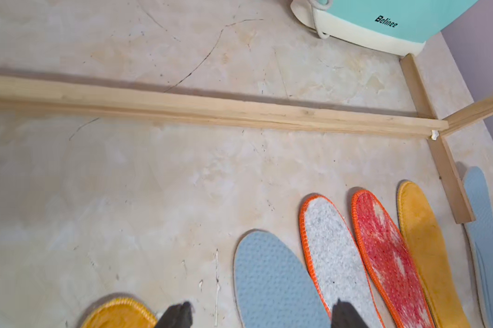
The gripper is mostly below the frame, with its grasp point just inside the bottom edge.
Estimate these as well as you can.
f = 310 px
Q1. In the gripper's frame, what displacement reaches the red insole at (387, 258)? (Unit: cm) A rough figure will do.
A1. 16 cm to the right, then 19 cm down, then 21 cm forward

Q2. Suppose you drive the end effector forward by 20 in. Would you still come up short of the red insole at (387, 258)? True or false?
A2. false

